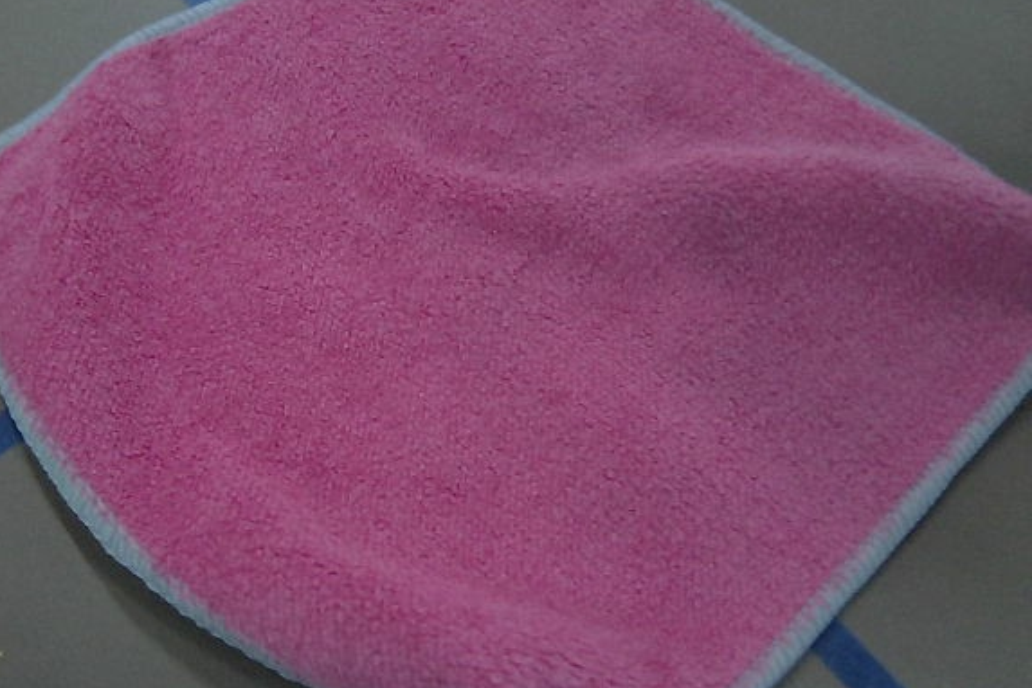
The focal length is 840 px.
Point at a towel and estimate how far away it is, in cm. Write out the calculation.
Position in the image: (494, 332)
Edge pixels: (96, 62), (865, 577)
Span in pixels = sqrt((865 - 96)^2 + (577 - 62)^2) = 926 px
Real span: about 25.6 cm
Distance = focal length * real span / span in pixels = 840 * 25.6 / 926 = 23.2 cm
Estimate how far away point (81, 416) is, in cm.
20.2
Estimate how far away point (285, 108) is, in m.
0.247
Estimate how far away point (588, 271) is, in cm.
22.4
